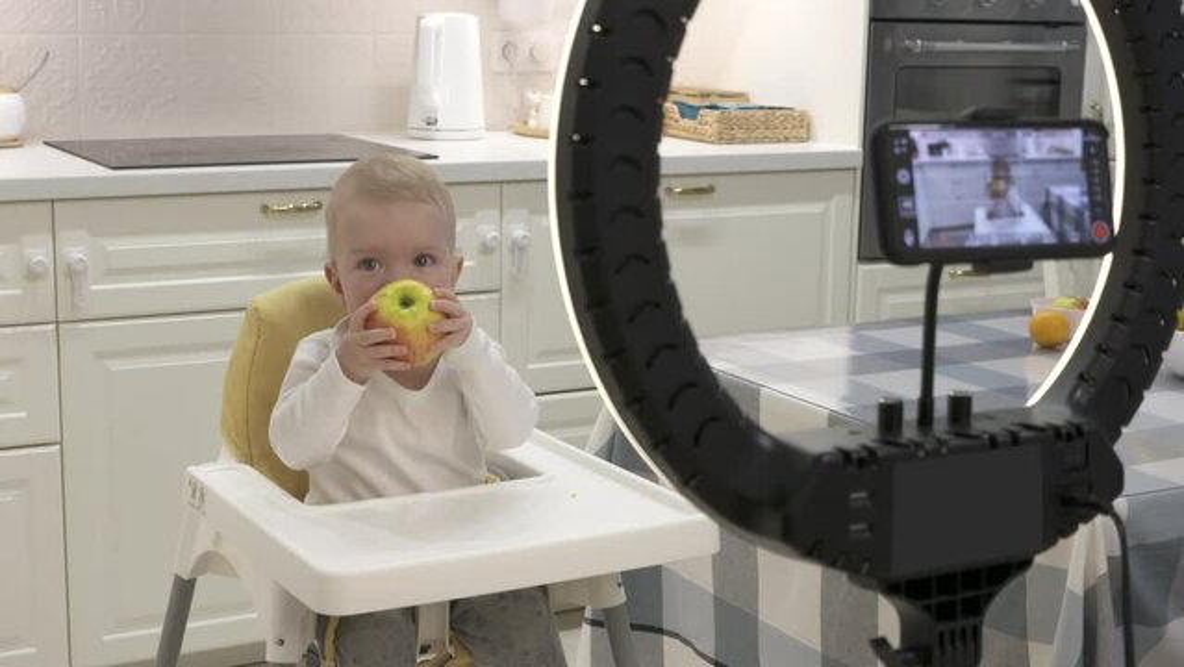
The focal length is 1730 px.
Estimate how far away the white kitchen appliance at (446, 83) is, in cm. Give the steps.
Endpoints: (447, 12), (446, 139)
Real size ≈ 25.8 cm
Apparent size = sqrt((447 - 446)^2 + (139 - 12)^2) = 127 px
Distance = focal length * real size / apparent size = 1730 * 25.8 / 127 = 351.4 cm
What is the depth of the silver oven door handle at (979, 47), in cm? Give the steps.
Endpoints: (901, 45), (1079, 45)
Real size ≈ 38.0 cm
Apparent size = 1079 - 901 = 178 px
Distance = focal length * real size / apparent size = 1730 * 38.0 / 178 = 369.3 cm
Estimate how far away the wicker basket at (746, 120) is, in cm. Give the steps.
Endpoints: (664, 121), (811, 126)
Real size ≈ 30.6 cm
Apparent size = sqrt((811 - 664)^2 + (126 - 121)^2) = 147 px
Distance = focal length * real size / apparent size = 1730 * 30.6 / 147 = 360.1 cm
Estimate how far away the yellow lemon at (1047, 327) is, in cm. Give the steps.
Endpoints: (1028, 330), (1071, 330)
Real size ≈ 5.0 cm
Apparent size = 1071 - 1028 = 43 px
Distance = focal length * real size / apparent size = 1730 * 5.0 / 43 = 201.2 cm
